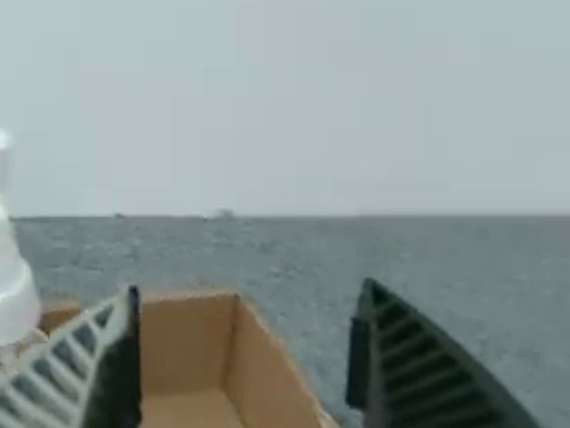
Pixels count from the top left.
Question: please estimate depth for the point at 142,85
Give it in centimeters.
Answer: 57.5

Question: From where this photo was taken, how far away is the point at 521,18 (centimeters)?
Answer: 60.7

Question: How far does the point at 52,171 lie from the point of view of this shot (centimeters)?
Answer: 59.1

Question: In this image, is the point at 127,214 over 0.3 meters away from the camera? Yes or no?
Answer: yes

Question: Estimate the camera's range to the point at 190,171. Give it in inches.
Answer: 24.2

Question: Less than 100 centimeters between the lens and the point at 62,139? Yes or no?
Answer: yes

